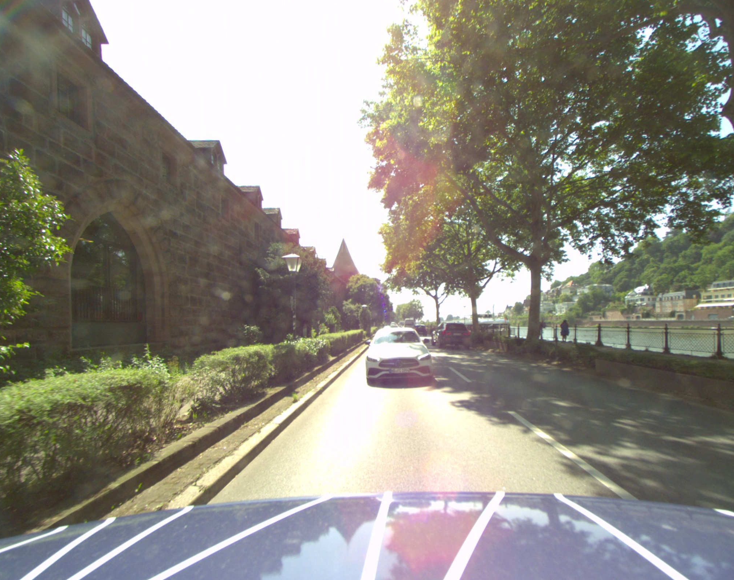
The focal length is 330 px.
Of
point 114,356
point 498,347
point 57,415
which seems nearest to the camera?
point 57,415

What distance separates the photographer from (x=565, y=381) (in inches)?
337

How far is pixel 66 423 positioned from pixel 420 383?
7.62 meters

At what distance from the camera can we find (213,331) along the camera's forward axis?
51.8 feet

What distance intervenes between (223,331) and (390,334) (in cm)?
974

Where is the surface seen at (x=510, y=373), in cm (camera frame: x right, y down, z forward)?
(464, 269, 1020)

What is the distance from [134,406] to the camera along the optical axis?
3.19 meters

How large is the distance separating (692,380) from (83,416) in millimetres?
9708

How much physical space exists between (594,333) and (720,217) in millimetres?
8694

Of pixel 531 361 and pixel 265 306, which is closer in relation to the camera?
pixel 531 361

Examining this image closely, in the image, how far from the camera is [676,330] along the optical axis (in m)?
12.9

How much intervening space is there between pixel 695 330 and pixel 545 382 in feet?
29.2

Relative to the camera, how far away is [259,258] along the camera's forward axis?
20.2 m

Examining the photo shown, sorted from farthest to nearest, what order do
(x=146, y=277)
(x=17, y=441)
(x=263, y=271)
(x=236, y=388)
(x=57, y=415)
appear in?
(x=263, y=271), (x=146, y=277), (x=236, y=388), (x=57, y=415), (x=17, y=441)

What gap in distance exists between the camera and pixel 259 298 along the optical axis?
65.8 feet

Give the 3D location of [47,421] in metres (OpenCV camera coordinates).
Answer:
(-2.32, 0.96, 2.48)

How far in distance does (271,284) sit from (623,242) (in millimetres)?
23205

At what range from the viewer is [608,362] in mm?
8715

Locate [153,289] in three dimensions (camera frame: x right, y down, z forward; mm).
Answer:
(-7567, 50, 12429)

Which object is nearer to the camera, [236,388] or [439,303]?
[236,388]

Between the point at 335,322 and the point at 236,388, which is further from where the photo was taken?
the point at 335,322

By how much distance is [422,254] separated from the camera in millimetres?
37075

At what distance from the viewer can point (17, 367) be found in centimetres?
759
